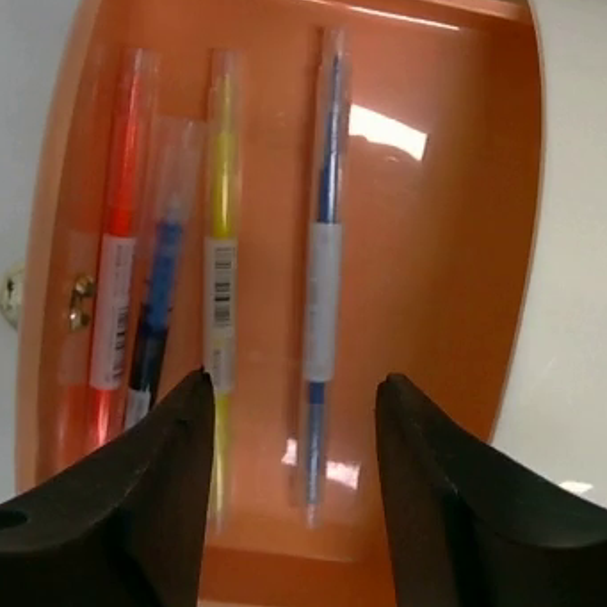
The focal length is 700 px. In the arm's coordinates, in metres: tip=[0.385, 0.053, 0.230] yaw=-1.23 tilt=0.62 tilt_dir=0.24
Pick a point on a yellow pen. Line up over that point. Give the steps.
Yellow pen: pixel (221, 173)
Spot straight below the gripper: (282, 304)
Offset right in the image: about -0.017 m
Offset up in the image: about 0.039 m
Image right, in the arm's axes = (cos(yaw), sin(yaw)) = (cos(-1.23), sin(-1.23)) = (0.334, -0.942)
Image up, in the arm's axes = (-sin(yaw), cos(yaw)) = (0.942, 0.334)
Move = offset right * image right + offset up * image up = -0.017 * (0.334, -0.942) + 0.039 * (0.942, 0.334) = (0.031, 0.029) m
Goal = tip + move = (0.385, 0.053) + (0.031, 0.029) = (0.416, 0.082) m
Distance to move = sqrt(0.031^2 + 0.029^2) = 0.042 m
Already lined up (within 0.02 m)? 0.042 >= 0.02, so no
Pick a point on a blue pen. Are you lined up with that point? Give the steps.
Blue pen: pixel (324, 239)
Spot straight below the gripper: (282, 304)
Offset right in the image: about 0.012 m
Offset up in the image: about 0.020 m
Image right, in the arm's axes = (cos(yaw), sin(yaw)) = (cos(-1.23), sin(-1.23)) = (0.334, -0.942)
Image up, in the arm's axes = (-sin(yaw), cos(yaw)) = (0.942, 0.334)
Move = offset right * image right + offset up * image up = 0.012 * (0.334, -0.942) + 0.020 * (0.942, 0.334) = (0.023, -0.005) m
Goal = tip + move = (0.385, 0.053) + (0.023, -0.005) = (0.408, 0.048) m
Distance to move = sqrt(0.023^2 + (-0.005)^2) = 0.024 m
Lined up (within 0.02 m)? 0.024 >= 0.02, so no
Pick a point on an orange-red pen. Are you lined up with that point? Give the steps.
Orange-red pen: pixel (139, 66)
Spot straight below the gripper: (282, 304)
Offset right in the image: about -0.039 m
Offset up in the image: about 0.069 m
Image right, in the arm's axes = (cos(yaw), sin(yaw)) = (cos(-1.23), sin(-1.23)) = (0.334, -0.942)
Image up, in the arm's axes = (-sin(yaw), cos(yaw)) = (0.942, 0.334)
Move = offset right * image right + offset up * image up = -0.039 * (0.334, -0.942) + 0.069 * (0.942, 0.334) = (0.052, 0.060) m
Goal = tip + move = (0.385, 0.053) + (0.052, 0.060) = (0.437, 0.113) m
Distance to move = sqrt(0.052^2 + 0.060^2) = 0.079 m
Lined up (within 0.02 m)? 0.079 >= 0.02, so no
